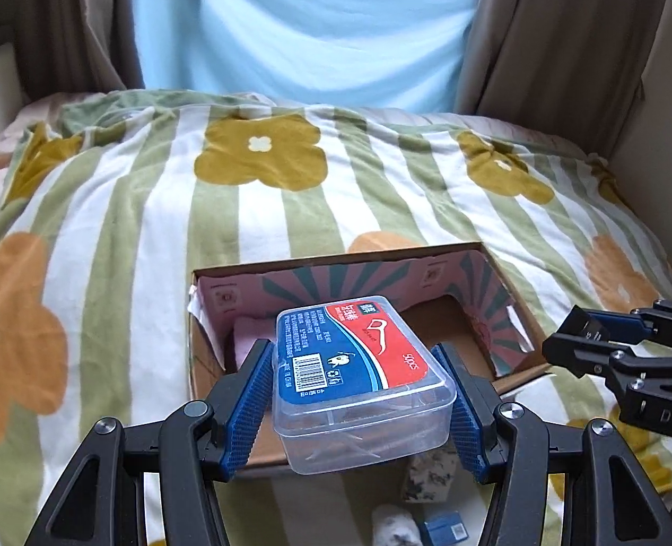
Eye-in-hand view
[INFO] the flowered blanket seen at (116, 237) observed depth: 35.9 centimetres
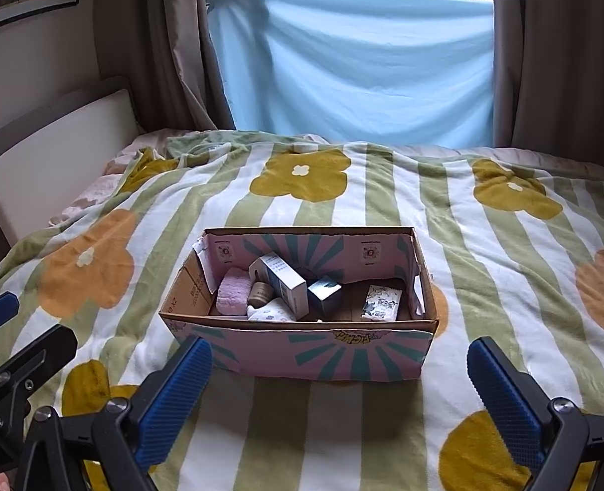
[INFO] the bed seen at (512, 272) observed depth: 42.7 centimetres
